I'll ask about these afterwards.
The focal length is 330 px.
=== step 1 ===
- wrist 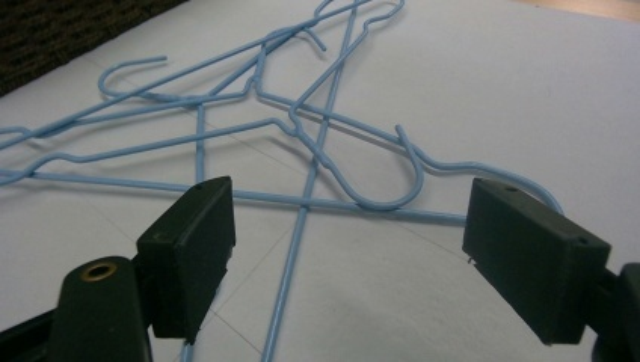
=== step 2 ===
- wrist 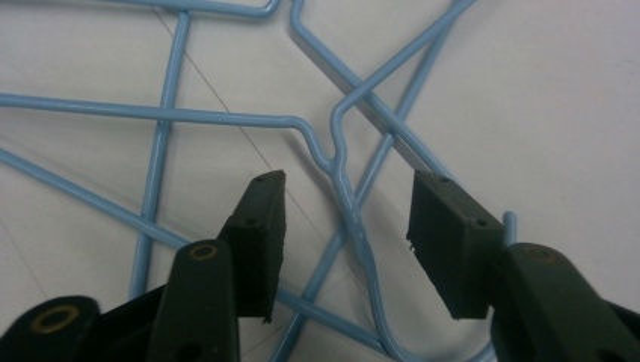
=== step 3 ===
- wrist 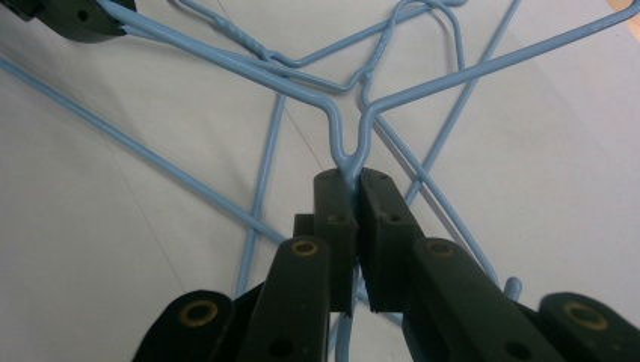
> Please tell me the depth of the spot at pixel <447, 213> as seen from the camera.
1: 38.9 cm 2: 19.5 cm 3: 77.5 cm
2: 19.5 cm
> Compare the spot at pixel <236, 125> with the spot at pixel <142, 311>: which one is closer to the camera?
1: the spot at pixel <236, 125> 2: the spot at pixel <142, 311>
2: the spot at pixel <142, 311>
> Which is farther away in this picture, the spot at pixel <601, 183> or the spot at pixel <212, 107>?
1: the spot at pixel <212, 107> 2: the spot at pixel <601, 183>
2: the spot at pixel <601, 183>
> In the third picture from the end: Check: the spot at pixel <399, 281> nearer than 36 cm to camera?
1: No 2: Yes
2: Yes
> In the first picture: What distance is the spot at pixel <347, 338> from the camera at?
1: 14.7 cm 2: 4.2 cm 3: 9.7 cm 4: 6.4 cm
1: 14.7 cm
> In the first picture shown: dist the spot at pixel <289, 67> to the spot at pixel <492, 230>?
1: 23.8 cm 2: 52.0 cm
1: 23.8 cm
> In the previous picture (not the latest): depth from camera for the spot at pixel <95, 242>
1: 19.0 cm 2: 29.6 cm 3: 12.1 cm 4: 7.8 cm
3: 12.1 cm
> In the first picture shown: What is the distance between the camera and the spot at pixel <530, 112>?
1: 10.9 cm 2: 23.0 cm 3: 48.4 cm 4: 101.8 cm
2: 23.0 cm
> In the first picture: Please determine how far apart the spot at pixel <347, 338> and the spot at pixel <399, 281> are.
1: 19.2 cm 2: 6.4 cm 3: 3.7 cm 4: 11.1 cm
3: 3.7 cm
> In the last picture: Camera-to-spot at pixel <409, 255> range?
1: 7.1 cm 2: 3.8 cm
1: 7.1 cm
